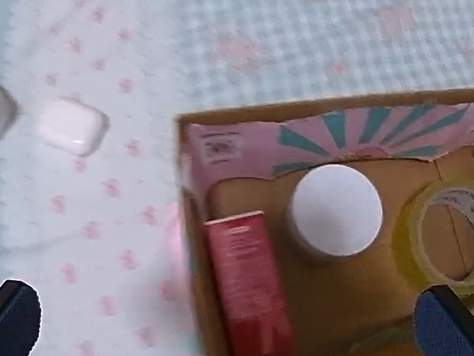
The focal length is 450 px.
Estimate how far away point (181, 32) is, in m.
0.417
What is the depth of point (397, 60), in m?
0.419
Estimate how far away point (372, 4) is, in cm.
44.6
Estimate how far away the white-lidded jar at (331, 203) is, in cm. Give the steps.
Real span: about 6.8 cm
Edge pixels: (322, 166), (345, 257)
Span in the image = sqrt((345 - 322)^2 + (257 - 166)^2) = 94 px
Depth = focal length * real span / span in the image = 450 * 6.8 / 94 = 32.6 cm
